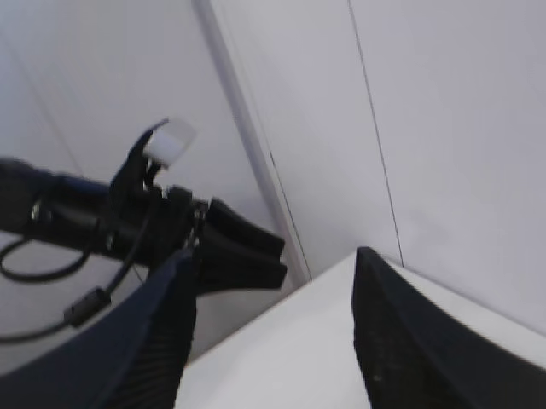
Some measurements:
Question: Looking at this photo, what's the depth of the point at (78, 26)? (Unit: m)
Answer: 0.984

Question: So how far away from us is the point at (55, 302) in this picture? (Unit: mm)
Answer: 1158

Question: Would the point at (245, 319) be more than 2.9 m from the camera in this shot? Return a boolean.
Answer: false

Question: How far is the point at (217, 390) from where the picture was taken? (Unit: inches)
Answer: 28.0

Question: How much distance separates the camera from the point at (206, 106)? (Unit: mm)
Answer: 1165

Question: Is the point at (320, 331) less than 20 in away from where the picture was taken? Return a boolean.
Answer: false

